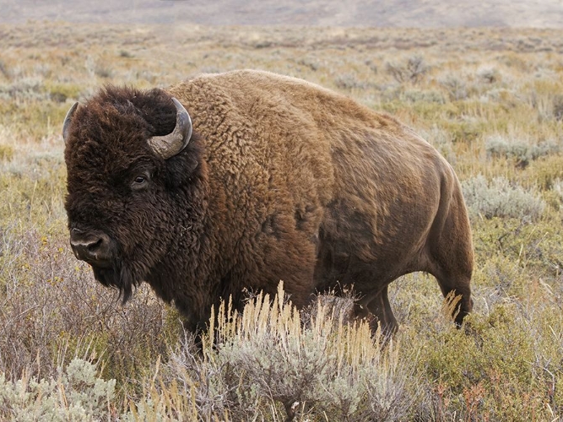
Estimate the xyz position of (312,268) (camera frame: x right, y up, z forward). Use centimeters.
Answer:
(19, -34, 669)

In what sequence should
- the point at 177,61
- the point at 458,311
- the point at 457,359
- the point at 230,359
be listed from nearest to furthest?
the point at 230,359, the point at 457,359, the point at 458,311, the point at 177,61

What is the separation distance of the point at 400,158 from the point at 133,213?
2.57 metres

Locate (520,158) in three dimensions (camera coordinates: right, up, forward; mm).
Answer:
(3806, 841, 17967)

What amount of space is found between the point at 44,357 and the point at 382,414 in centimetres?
198

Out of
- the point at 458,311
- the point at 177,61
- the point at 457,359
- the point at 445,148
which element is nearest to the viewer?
the point at 457,359

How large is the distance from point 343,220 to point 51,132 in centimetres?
1473

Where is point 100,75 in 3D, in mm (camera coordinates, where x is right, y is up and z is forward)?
(-6584, 4915, 40739)

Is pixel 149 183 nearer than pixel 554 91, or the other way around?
pixel 149 183

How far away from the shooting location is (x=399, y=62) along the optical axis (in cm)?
4115

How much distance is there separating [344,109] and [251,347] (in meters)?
3.07

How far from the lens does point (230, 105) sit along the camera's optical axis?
6.93 m

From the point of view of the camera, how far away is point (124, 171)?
5940mm

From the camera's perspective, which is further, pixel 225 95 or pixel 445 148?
pixel 445 148

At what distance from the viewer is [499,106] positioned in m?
26.0

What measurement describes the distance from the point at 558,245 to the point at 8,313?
6094mm

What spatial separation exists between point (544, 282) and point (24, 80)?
2196cm

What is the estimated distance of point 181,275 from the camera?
646 cm

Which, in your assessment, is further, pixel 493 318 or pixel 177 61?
pixel 177 61

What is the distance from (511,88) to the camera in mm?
31828

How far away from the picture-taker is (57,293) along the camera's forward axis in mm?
7370

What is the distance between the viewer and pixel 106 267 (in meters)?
6.08

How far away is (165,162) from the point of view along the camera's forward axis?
6138 millimetres
